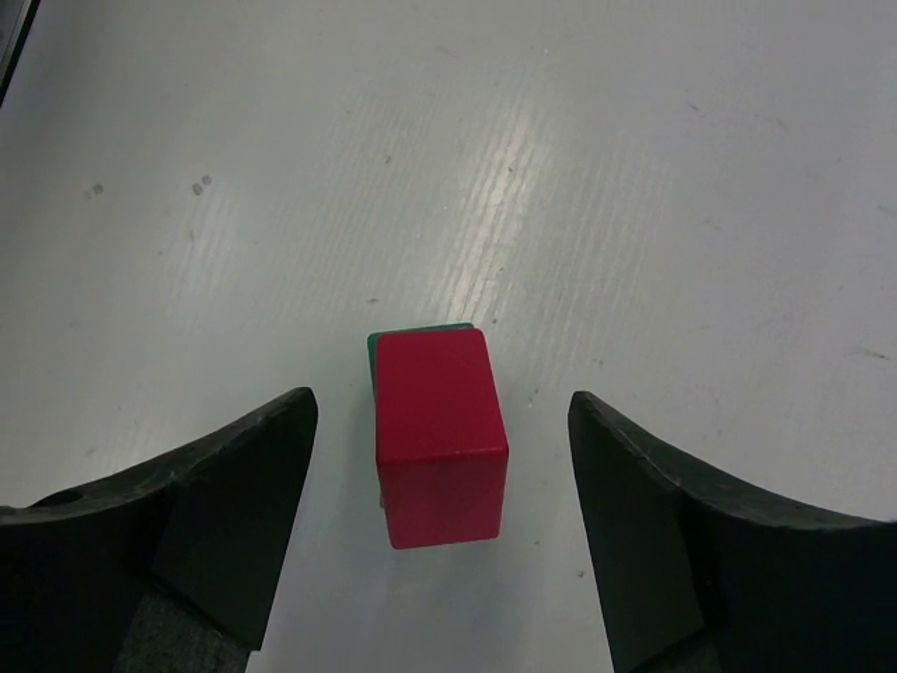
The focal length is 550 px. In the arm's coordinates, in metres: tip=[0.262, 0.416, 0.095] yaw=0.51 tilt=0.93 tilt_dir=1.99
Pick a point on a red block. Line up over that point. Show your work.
Red block: pixel (440, 428)
Spot straight below the gripper: (439, 403)
Gap right in the image ≈ -0.001 m
Gap up in the image ≈ -0.004 m
Image right, in the arm's axes = (cos(yaw), sin(yaw)) = (cos(0.51), sin(0.51)) = (0.873, 0.488)
Image up, in the arm's axes = (-sin(yaw), cos(yaw)) = (-0.488, 0.873)
Move = gap right · image right + gap up · image up = -0.001 · (0.873, 0.488) + (-0.004) · (-0.488, 0.873) = (0.001, -0.004) m
Target = tip + move = (0.262, 0.416) + (0.001, -0.004) = (0.263, 0.412) m
Length of the move = √(0.001² + (-0.004)²) = 0.004 m
Lined up before the move (within 0.02 m)? 0.004 < 0.02, so yes
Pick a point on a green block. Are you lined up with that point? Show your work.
Green block: pixel (372, 349)
Spot straight below the gripper: (439, 403)
Gap right in the image ≈ -0.018 m
Gap up in the image ≈ 0.015 m
Image right, in the arm's axes = (cos(yaw), sin(yaw)) = (cos(0.51), sin(0.51)) = (0.873, 0.488)
Image up, in the arm's axes = (-sin(yaw), cos(yaw)) = (-0.488, 0.873)
Move = gap right · image right + gap up · image up = -0.018 · (0.873, 0.488) + 0.015 · (-0.488, 0.873) = (-0.023, 0.004) m
Target = tip + move = (0.262, 0.416) + (-0.023, 0.004) = (0.239, 0.420) m
Length of the move = √((-0.023)² + 0.004²) = 0.023 m
Lined up (within 0.02 m)? 0.023 ≥ 0.02, so no
